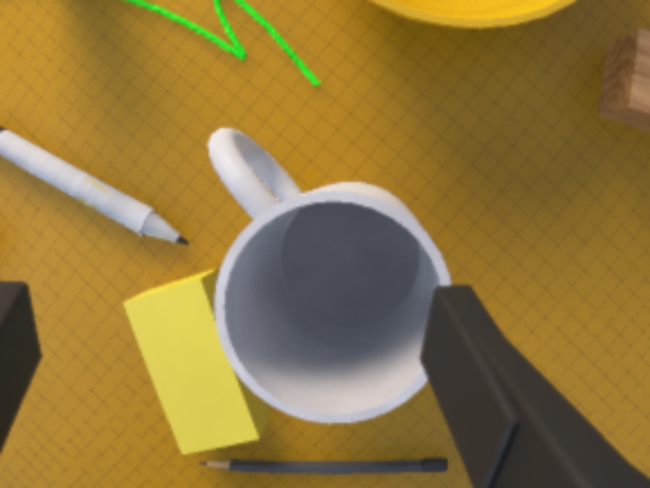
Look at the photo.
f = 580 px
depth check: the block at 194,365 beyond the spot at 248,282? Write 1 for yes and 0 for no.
1
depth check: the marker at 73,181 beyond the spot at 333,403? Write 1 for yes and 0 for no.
1
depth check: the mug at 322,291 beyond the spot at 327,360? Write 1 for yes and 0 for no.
1
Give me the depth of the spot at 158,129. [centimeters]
26.9 cm
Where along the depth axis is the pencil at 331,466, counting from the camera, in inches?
10.9 in
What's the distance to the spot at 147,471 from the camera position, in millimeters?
294 mm
